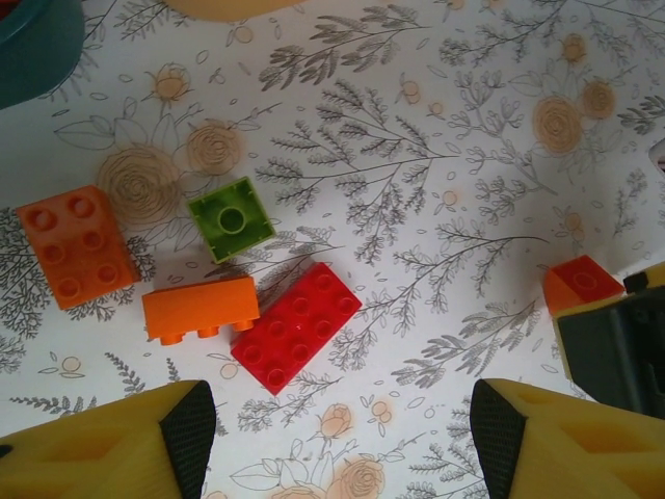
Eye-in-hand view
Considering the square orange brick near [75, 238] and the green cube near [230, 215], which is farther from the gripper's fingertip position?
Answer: The square orange brick
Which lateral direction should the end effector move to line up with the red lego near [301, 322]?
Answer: Left
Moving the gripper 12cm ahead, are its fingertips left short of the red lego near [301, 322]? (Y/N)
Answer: N
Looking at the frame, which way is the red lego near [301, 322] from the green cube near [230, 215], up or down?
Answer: Down
